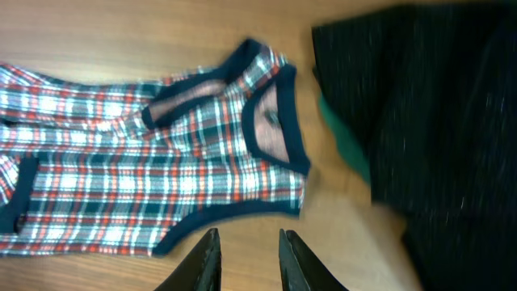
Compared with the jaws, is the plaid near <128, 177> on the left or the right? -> left
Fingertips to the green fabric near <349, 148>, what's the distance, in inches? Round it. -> 12
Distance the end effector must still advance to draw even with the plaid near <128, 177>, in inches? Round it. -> 10
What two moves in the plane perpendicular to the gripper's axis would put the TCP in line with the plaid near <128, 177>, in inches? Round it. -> left 7; down 5
